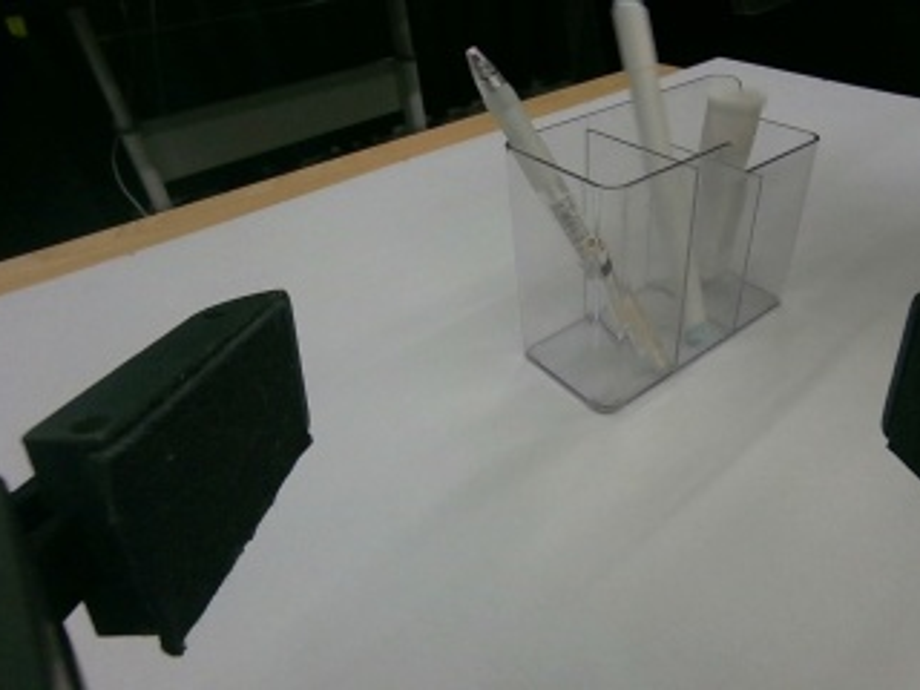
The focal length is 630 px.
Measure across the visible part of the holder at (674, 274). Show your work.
Actual size ≈ 13.2 cm
Opposite edges: (520, 289), (804, 194)
Apparent size = sqrt((804 - 520)^2 + (289 - 194)^2) = 299 px
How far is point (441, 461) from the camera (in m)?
0.244
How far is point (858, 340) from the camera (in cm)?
29.2
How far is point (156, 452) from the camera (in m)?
0.062
